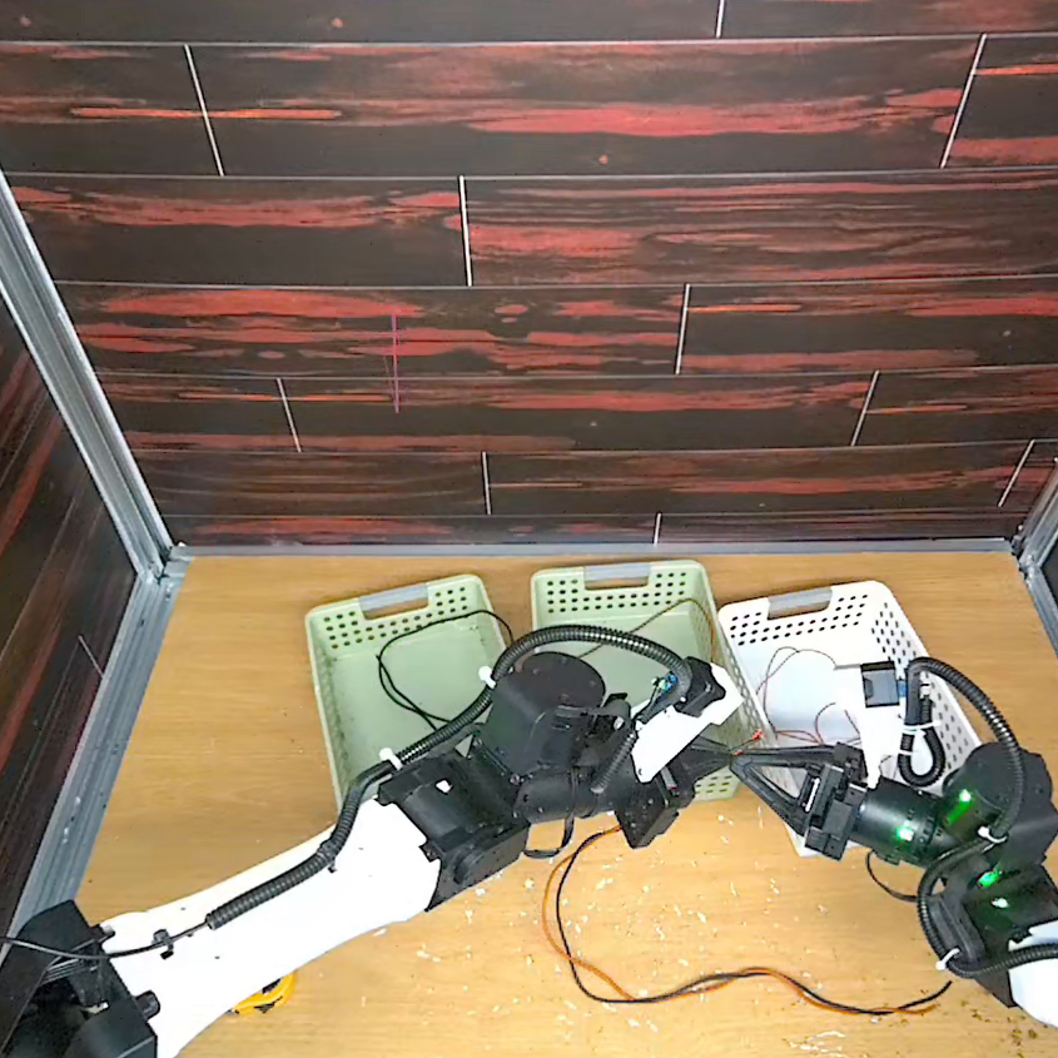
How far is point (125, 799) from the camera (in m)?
1.00
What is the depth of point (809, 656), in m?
1.07
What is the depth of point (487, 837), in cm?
56.9
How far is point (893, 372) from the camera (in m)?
1.03
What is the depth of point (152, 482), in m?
1.17
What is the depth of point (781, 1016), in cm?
85.5
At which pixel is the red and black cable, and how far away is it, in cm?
(685, 599), 111.8 cm
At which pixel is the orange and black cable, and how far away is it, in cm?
(929, 999), 85.7 cm
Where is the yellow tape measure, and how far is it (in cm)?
(274, 992), 84.9 cm
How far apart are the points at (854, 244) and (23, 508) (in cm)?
89.7
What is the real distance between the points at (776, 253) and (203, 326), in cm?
60.7
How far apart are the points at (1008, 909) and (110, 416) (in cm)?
106.0
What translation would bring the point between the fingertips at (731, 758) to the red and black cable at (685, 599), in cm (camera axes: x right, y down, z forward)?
1.7, -14.5, 37.2
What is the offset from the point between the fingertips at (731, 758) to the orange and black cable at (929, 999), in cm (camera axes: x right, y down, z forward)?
20.7, 24.0, 11.1
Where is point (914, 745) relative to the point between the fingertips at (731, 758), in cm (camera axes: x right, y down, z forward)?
13.0, -1.6, -4.6
